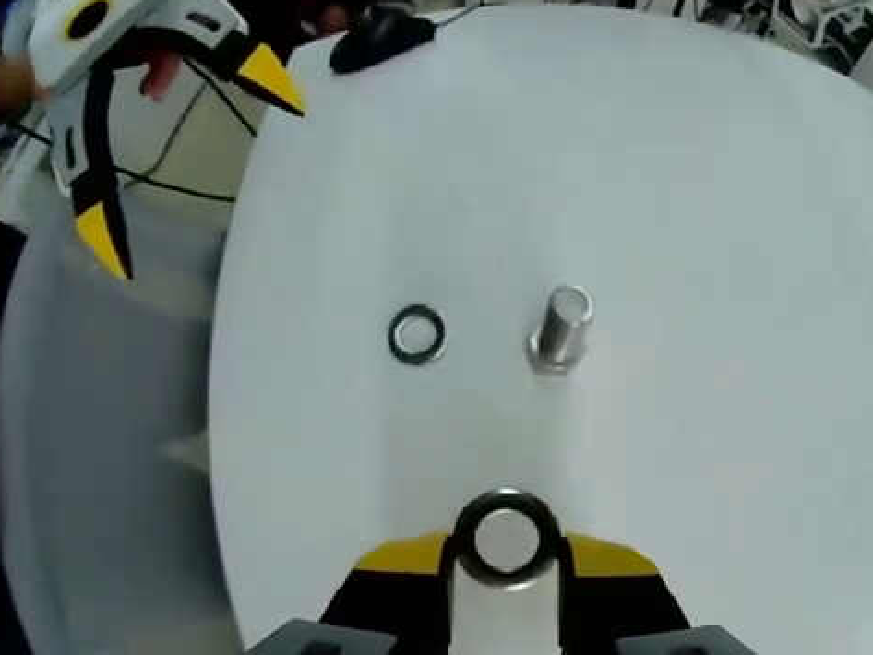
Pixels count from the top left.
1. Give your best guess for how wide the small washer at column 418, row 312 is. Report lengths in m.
About 0.033 meters across.
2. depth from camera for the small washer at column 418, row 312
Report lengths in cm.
Estimated at 21.8 centimeters.
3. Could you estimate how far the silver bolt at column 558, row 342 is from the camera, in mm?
The depth is 172 millimeters.
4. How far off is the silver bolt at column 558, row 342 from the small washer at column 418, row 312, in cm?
approx 8.7 centimeters
